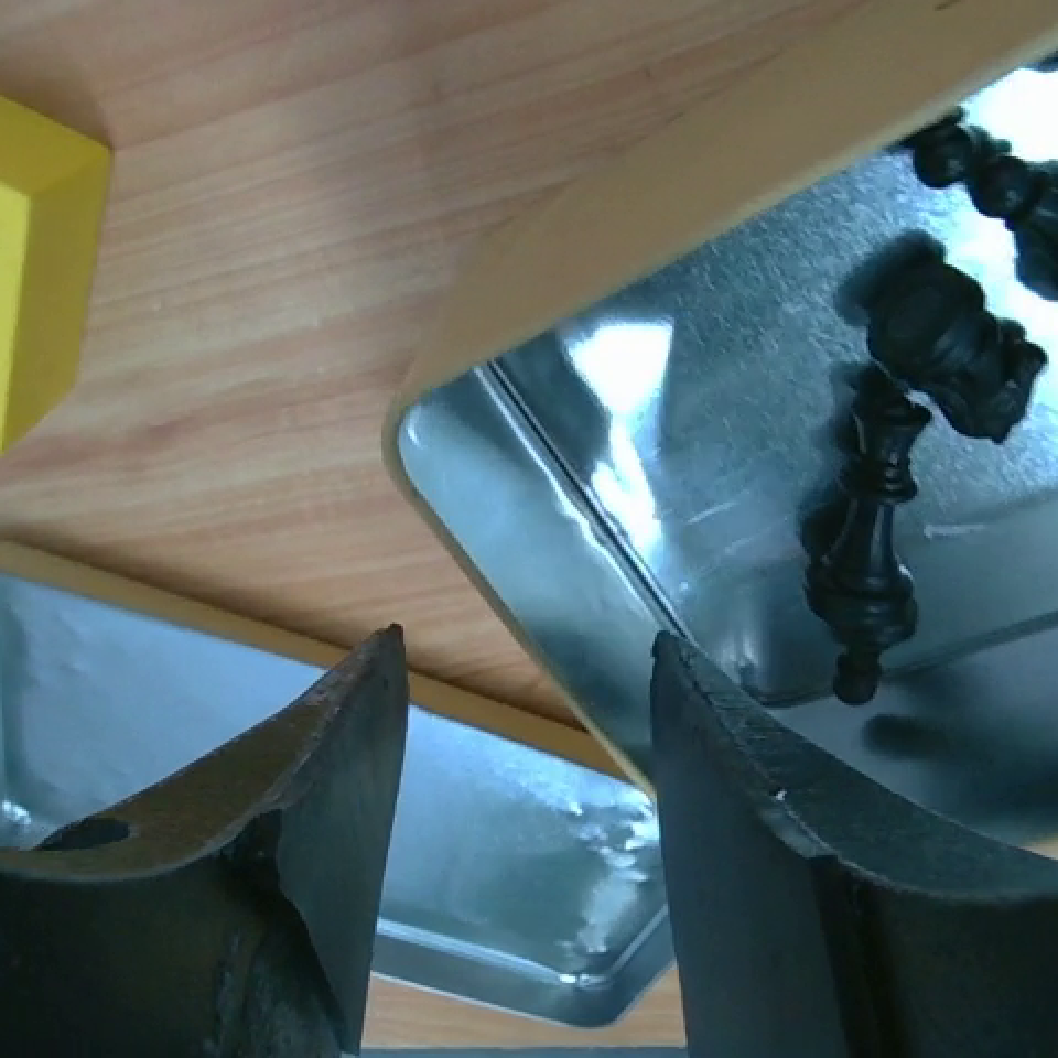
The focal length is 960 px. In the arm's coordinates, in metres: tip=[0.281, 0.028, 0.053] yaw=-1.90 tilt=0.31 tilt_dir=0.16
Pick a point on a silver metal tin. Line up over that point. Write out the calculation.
Silver metal tin: pixel (95, 693)
Spot straight below the gripper: (553, 543)
Offset right in the image ≈ -0.114 m
Offset up in the image ≈ -0.068 m
Image right, in the arm's axes = (cos(yaw), sin(yaw)) = (cos(-1.90), sin(-1.90)) = (-0.323, -0.946)
Image up, in the arm's axes = (-sin(yaw), cos(yaw)) = (0.946, -0.323)
Move = offset right × image right + offset up × image up = -0.114 × (-0.323, -0.946) + (-0.068) × (0.946, -0.323) = (-0.028, 0.130) m
Goal = tip + move = (0.281, 0.028) + (-0.028, 0.130) = (0.253, 0.158) m
Length of the move = √((-0.028)² + 0.130²) = 0.133 m
Lined up before moving (within 0.02 m)? 0.133 ≥ 0.02, so no
